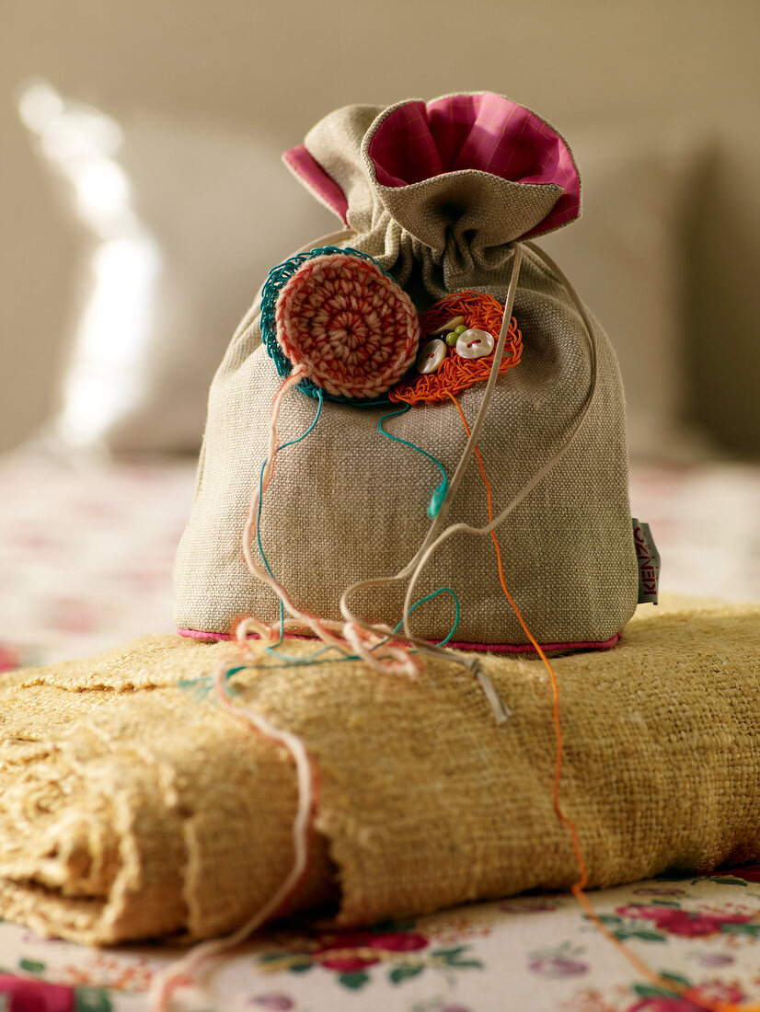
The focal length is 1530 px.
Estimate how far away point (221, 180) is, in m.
1.587
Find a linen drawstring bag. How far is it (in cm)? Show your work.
Position in the image: (382, 486)
Edge pixels: (394, 627), (463, 97)
Span in pixels = √((463 − 394)² + (627 − 97)²) = 534 px
Actual span ≈ 23.4 cm
Depth = focal length × actual span ÷ span in pixels = 1530 × 23.4 ÷ 534 = 67.0 cm
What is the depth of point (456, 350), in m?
0.665
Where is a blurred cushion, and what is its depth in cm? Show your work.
Position in the image: (161, 261)
Edge pixels: (137, 449), (176, 119)
Span in pixels = √((176 − 137)² + (449 − 119)²) = 332 px
Actual span ≈ 34.1 cm
Depth = focal length × actual span ÷ span in pixels = 1530 × 34.1 ÷ 332 = 157.1 cm
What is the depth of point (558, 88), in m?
1.764
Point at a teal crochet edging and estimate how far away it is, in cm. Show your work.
Position in the image: (271, 327)
Edge pixels: (292, 258), (316, 396)
Span in pixels = √((316 − 292)² + (396 − 258)²) = 140 px
Actual span ≈ 6.0 cm
Depth = focal length × actual span ÷ span in pixels = 1530 × 6.0 ÷ 140 = 65.6 cm
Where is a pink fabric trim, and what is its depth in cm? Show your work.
Position in the image: (459, 646)
Edge pixels: (178, 630), (611, 646)
Span in pixels = √((611 − 178)² + (646 − 630)²) = 433 px
Actual span ≈ 18.7 cm
Depth = focal length × actual span ÷ span in pixels = 1530 × 18.7 ÷ 433 = 66.1 cm
